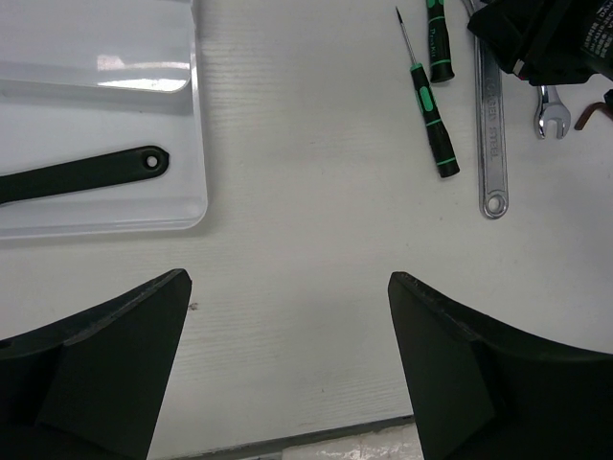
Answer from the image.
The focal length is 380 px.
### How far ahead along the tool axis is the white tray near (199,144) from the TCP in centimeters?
15.7

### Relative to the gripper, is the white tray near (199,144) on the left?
yes

